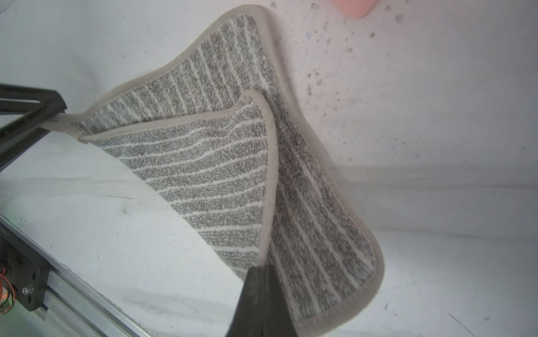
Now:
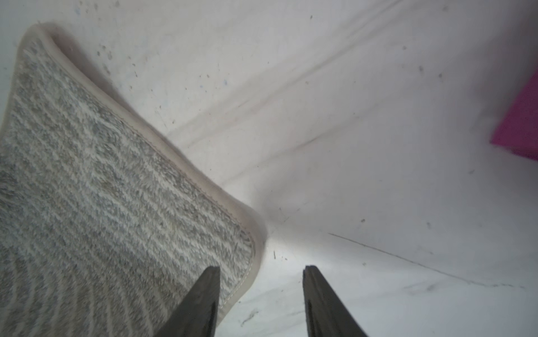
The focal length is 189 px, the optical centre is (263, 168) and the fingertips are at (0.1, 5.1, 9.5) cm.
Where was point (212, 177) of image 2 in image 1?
[363, 218]
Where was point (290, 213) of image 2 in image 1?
[419, 281]
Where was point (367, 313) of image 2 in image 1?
out of view
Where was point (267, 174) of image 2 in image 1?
[414, 241]
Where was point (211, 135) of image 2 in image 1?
[380, 186]
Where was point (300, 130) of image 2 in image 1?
[466, 224]
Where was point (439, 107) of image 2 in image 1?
out of view
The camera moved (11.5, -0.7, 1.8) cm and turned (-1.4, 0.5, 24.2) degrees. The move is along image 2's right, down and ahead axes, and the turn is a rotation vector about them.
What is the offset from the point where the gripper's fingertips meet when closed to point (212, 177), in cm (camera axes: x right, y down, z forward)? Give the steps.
Same point in image 1: (363, 218)
Lens distortion: small
Corrected for the turn = (363, 218) rotated by (1.4, -0.5, -24.2) degrees = (371, 168)
Disparity in x = 371 - 212 = 159 px
Pixels from centre = 371 - 263 = 108 px
Depth = (focal length * move right - pixels from centre * move ahead) / disparity = (189 * 11.5 - 108 * 1.8) / 159 = (2173.5 - 194.4) / 159 = 1979.1 / 159 = 12.4 cm
Right of the camera = (x - centre x) * depth / focal length = (212 - 263) * 12.4 / 189 = -3.3 cm
Down from the camera = (y - centre y) * depth / focal length = (177 - 168) * 12.4 / 189 = 0.6 cm
Offset = (right, down, depth) - fingertips = (-3.3, 0.6, 12.4) - (0.1, 5.1, 9.5) = (-3.4, -4.5, 2.9) cm
If I closed now, would that point be between the fingertips? no
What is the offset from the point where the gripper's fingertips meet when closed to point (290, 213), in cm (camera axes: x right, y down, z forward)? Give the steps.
Same point in image 1: (419, 281)
Lens distortion: small
Corrected for the turn = (419, 281) rotated by (1.4, -0.5, -24.2) degrees = (446, 202)
Disparity in x = 446 - 290 = 156 px
Pixels from centre = 446 - 263 = 183 px
Depth = (focal length * move right - pixels from centre * move ahead) / disparity = (189 * 11.5 - 183 * 1.8) / 156 = (2173.5 - 329.4) / 156 = 1844.1 / 156 = 11.8 cm
Right of the camera ~ 1.7 cm
Down from the camera ~ 2.6 cm
Offset = (right, down, depth) - fingertips = (1.7, 2.6, 11.8) - (0.1, 5.1, 9.5) = (1.6, -2.5, 2.3) cm
If I closed now, would that point be between the fingertips? no
